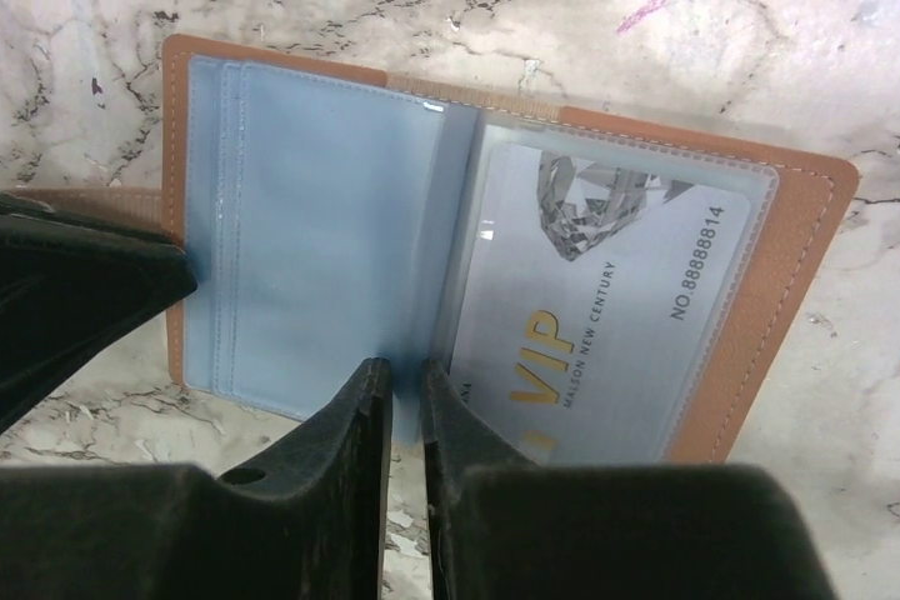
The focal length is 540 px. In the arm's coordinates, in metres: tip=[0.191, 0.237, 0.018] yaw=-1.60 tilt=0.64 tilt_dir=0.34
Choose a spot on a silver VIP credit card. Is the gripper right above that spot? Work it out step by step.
Silver VIP credit card: at (605, 301)
Spot straight below the gripper: (406, 370)
Gap right in the image ≈ 0.050 m
Gap up in the image ≈ 0.023 m
Image right, in the arm's axes = (cos(yaw), sin(yaw)) = (cos(-1.60), sin(-1.60)) = (-0.029, -1.000)
Image up, in the arm's axes = (-sin(yaw), cos(yaw)) = (1.000, -0.029)
Move = gap right · image right + gap up · image up = 0.050 · (-0.029, -1.000) + 0.023 · (1.000, -0.029) = (0.022, -0.051) m
Target = tip + move = (0.191, 0.237) + (0.022, -0.051) = (0.213, 0.186) m
Distance to move = √(0.022² + (-0.051)²) = 0.056 m
Lined up (within 0.02 m)? 0.056 ≥ 0.02, so no
